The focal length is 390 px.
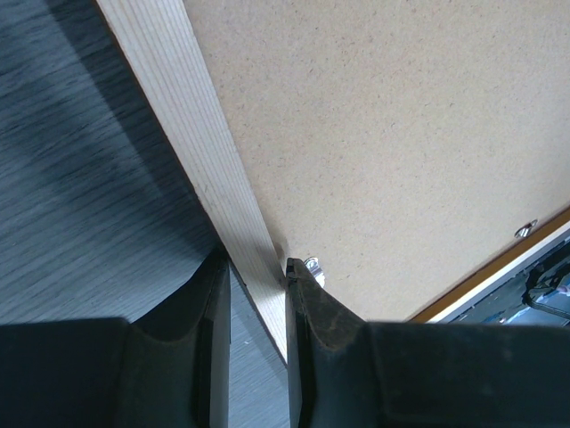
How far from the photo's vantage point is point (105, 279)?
128 mm

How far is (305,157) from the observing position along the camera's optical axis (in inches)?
5.25

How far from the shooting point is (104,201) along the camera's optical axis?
0.364 feet

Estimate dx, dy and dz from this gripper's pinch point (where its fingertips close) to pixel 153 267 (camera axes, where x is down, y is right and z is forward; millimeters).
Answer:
(0, -37, -13)

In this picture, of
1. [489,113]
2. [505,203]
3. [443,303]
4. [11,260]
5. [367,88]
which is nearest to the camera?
[11,260]

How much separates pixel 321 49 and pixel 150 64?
0.050 meters

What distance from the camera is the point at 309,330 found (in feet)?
0.253

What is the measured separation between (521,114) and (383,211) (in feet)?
0.271

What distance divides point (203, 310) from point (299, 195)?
6.7 cm

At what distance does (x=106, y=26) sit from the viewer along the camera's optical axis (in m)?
0.084

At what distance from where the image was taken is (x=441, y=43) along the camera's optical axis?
0.437ft

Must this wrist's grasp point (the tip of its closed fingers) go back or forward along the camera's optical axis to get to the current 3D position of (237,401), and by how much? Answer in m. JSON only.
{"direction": "forward", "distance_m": 0.088}

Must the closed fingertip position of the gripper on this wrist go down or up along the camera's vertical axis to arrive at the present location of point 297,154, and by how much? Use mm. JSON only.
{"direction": "up", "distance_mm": 39}

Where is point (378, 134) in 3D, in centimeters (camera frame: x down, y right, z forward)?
(-3.0, 3.5, 14.4)

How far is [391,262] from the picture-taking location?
20.7 cm

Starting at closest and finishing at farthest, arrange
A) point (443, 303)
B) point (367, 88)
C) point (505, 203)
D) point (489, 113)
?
point (367, 88) < point (489, 113) < point (505, 203) < point (443, 303)

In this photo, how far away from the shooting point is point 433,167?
0.572 ft

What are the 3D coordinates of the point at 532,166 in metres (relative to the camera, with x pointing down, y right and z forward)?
(-0.027, 0.141, 0.225)

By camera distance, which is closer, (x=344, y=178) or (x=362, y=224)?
(x=344, y=178)

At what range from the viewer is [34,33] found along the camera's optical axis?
79 mm

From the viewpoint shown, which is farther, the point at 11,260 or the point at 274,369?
the point at 274,369

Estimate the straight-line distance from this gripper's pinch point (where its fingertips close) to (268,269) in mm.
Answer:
5

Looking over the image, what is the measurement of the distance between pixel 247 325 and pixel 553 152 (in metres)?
0.201

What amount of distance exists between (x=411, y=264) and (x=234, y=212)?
133mm

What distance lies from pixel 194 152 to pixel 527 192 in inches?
8.76

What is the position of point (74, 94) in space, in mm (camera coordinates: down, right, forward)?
(-29, -51, 90)

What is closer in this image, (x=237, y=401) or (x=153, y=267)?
(x=153, y=267)
